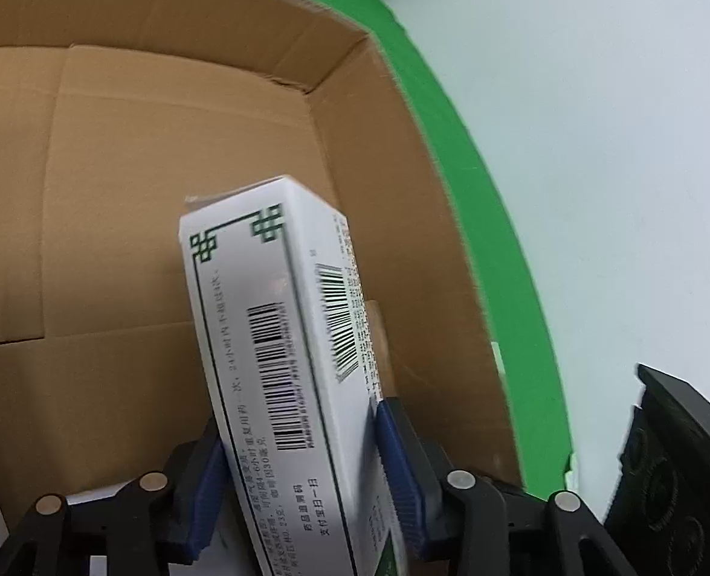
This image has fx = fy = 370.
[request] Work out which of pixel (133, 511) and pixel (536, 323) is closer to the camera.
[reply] Pixel (133, 511)
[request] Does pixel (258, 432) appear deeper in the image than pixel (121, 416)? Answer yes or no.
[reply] No
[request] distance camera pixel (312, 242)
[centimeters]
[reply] About 9.2cm
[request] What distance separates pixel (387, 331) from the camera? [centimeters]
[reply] About 22.3cm
